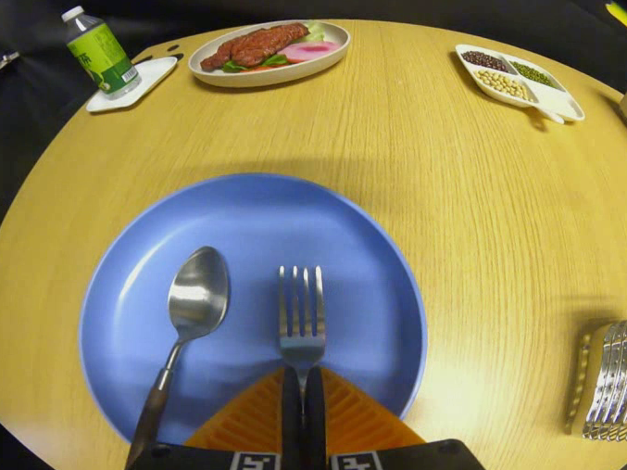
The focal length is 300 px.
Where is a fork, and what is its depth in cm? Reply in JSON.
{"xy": [301, 309], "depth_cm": 16.5}
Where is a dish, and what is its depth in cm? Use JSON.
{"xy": [256, 77], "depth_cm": 24.7}
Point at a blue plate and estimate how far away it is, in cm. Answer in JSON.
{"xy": [276, 221], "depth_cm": 19.0}
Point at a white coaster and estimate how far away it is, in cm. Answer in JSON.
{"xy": [156, 68], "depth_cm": 33.3}
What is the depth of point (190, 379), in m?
0.159
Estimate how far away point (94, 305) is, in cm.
16.2
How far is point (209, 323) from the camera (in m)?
0.167
